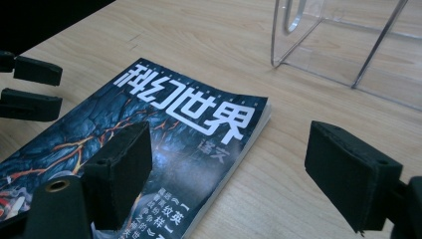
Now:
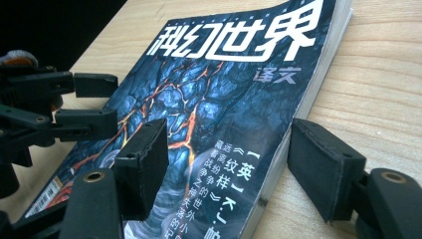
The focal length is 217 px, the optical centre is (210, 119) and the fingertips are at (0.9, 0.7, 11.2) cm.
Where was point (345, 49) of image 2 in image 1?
[258, 142]
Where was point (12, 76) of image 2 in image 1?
out of view
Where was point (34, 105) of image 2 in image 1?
out of view
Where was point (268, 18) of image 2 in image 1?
[219, 99]
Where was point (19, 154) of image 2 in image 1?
out of view
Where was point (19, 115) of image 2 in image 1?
out of view
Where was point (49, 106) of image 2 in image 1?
out of view
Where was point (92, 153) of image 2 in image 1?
[37, 167]
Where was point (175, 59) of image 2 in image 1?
[140, 101]
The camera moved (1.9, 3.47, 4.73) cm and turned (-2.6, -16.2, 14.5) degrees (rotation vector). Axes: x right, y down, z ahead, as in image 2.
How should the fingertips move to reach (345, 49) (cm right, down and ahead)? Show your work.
Match in image 1: (258, 142)
Lens distortion: small
Corrected for the turn = (258, 142) rotated by (2.6, 16.2, -14.5) degrees = (331, 112)
Disparity in y = 112 - 49 = 63 px
Pixels from centre = 112 - 119 = -7 px
Depth = (focal length * move down - pixels from centre * move ahead) / disparity = (217 * 3.47 - (-7) * 4.73) / 63 = (752.99 - (-33.11)) / 63 = 786.1 / 63 = 12.5 cm
Right of the camera = (x - centre x) * depth / focal length = (345 - 210) * 12.5 / 217 = 7.8 cm
Down from the camera = (y - centre y) * depth / focal length = (49 - 119) * 12.5 / 217 = -4.0 cm
From the fingertips = (right, down, depth) - fingertips = (7.8, -4.0, 12.5) - (0.9, 0.7, 11.2) = (6.9, -4.7, 1.3) cm
If I closed now, would that point be between the fingertips? no
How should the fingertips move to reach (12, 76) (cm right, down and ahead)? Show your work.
Match in image 1: out of view, so can't triangulate
Estimated depth: about 19.2 cm
Right of the camera: about -17.7 cm
Down from the camera: about -3.9 cm
From the fingertips = (right, down, depth) - fingertips = (-17.7, -3.9, 19.2) - (0.9, 0.7, 11.2) = (-18.6, -4.6, 8.0) cm
If I closed now, would that point be between the fingertips? no
